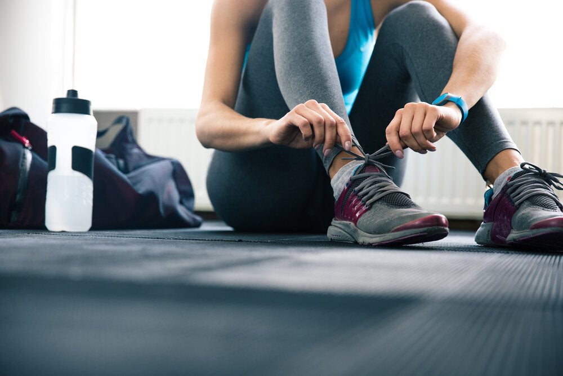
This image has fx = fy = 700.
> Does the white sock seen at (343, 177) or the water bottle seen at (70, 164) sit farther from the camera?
water bottle
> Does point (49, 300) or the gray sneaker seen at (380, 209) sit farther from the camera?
gray sneaker seen at (380, 209)
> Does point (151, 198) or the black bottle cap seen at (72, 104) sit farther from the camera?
point (151, 198)
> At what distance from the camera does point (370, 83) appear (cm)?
138
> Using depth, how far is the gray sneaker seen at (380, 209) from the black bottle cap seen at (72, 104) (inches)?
27
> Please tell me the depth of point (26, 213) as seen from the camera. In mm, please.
1405
